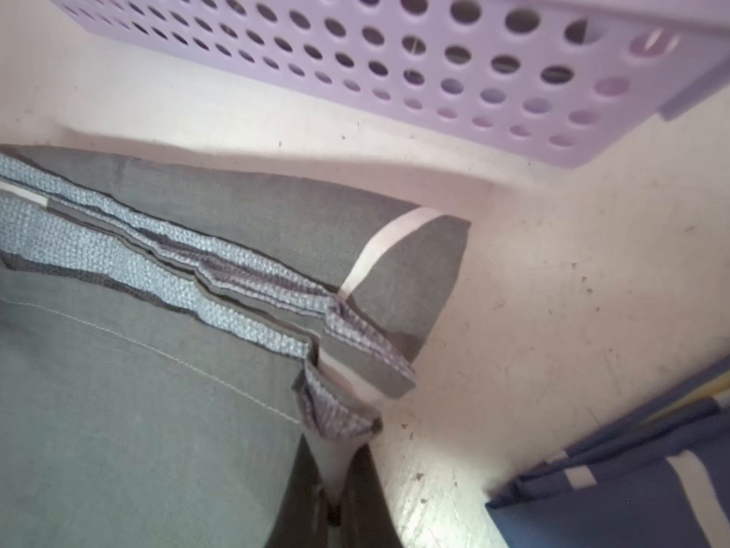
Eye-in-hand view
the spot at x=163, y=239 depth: 0.130m.
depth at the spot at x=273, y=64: 0.140m.
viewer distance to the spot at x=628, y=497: 0.119m.
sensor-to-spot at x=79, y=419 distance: 0.136m.
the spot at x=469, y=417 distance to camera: 0.142m.
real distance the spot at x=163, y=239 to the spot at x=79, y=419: 0.091m.
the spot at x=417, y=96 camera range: 0.125m.
